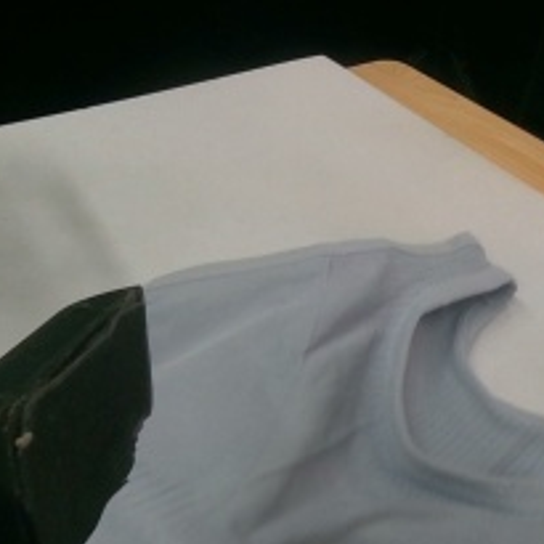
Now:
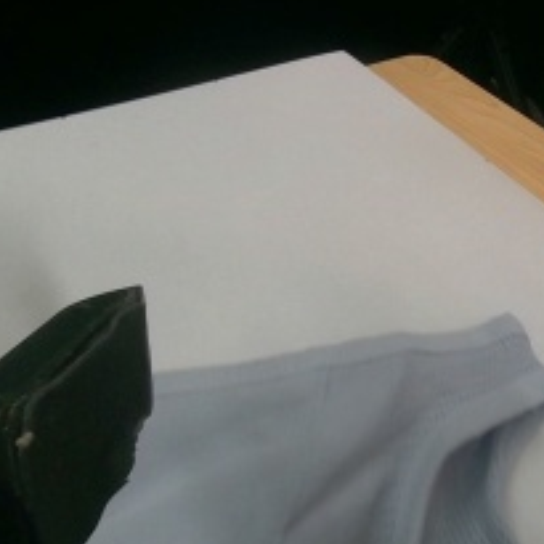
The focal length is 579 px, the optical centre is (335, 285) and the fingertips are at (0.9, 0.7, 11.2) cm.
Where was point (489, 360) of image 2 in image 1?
[450, 261]
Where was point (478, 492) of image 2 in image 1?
[448, 351]
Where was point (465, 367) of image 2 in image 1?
[433, 263]
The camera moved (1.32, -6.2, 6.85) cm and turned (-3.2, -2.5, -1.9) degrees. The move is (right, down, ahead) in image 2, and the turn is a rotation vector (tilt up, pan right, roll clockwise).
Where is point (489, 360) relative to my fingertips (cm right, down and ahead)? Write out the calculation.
In image 1: (450, 261)
Lens distortion: small
Corrected for the turn = (450, 261) rotated by (3.2, 2.5, 1.9) degrees = (478, 232)
Disparity in y = 232 - 360 = -128 px
Pixels from centre = 232 - 285 = -53 px
Depth = (focal length * move down - pixels from centre * move ahead) / disparity = (579 * (-6.2) - (-53) * 6.85) / (-128) = (-3589.8 - (-363.05)) / (-128) = -3226.75 / (-128) = 25.2 cm
Right of the camera = (x - centre x) * depth / focal length = (489 - 335) * 25.2 / 579 = 6.7 cm
Down from the camera = (y - centre y) * depth / focal length = (360 - 285) * 25.2 / 579 = 3.3 cm
From the fingertips = (right, down, depth) - fingertips = (6.7, 3.3, 25.2) - (0.9, 0.7, 11.2) = (5.8, 2.6, 14.0) cm
Between the fingers? no
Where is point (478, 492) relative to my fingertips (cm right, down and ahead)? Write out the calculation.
In image 1: (448, 351)
Lens distortion: small
Corrected for the turn = (448, 351) rotated by (3.2, 2.5, 1.9) degrees = (472, 323)
Disparity in y = 323 - 492 = -169 px
Pixels from centre = 323 - 285 = 38 px
Depth = (focal length * move down - pixels from centre * move ahead) / disparity = (579 * (-6.2) - 38 * 6.85) / (-169) = (-3589.8 - 260.3) / (-169) = -3850.1 / (-169) = 22.8 cm
Right of the camera = (x - centre x) * depth / focal length = (478 - 335) * 22.8 / 579 = 5.6 cm
Down from the camera = (y - centre y) * depth / focal length = (492 - 285) * 22.8 / 579 = 8.2 cm
From the fingertips = (right, down, depth) - fingertips = (5.6, 8.2, 22.8) - (0.9, 0.7, 11.2) = (4.7, 7.5, 11.6) cm
Between the fingers? no
